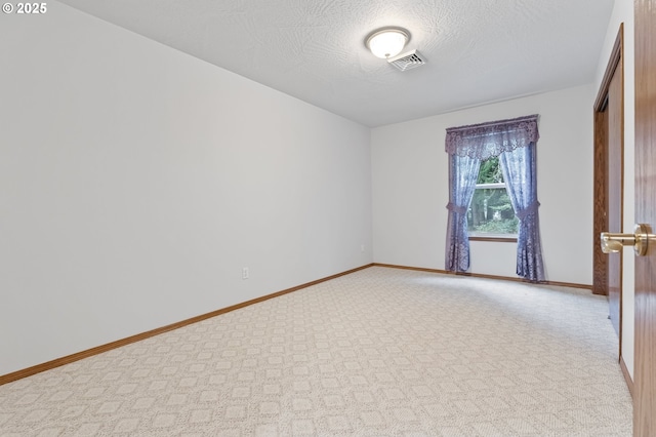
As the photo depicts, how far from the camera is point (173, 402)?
5.69ft

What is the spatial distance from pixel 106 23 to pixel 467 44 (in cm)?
299

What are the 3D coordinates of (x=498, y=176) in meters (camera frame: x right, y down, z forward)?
(2.46, -0.60, 4.50)

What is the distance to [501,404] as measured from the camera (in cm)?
166

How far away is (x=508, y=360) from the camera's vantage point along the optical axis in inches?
83.7

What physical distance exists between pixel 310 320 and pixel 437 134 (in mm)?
3523

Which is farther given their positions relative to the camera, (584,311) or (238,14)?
(584,311)

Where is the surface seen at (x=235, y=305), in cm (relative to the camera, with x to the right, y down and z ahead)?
(-99, 93, 333)

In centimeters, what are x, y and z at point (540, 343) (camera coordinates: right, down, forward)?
(163, 95, 239)

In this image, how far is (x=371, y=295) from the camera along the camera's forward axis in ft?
12.4

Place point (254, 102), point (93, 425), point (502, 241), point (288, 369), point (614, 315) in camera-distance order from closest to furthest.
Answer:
point (93, 425) → point (288, 369) → point (614, 315) → point (254, 102) → point (502, 241)

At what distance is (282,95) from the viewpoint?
391 cm

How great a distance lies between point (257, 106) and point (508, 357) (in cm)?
338

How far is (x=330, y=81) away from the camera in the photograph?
3566 millimetres

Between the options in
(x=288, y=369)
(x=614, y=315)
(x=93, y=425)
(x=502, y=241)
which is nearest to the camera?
(x=93, y=425)

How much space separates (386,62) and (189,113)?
1983 millimetres

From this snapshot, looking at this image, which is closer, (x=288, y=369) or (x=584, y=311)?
(x=288, y=369)

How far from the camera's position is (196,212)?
3014 millimetres

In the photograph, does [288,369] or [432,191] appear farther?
[432,191]

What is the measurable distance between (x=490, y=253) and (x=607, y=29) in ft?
9.37

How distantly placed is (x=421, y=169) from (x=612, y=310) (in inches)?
118

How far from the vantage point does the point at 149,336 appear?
104 inches

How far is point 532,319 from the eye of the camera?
2883 mm
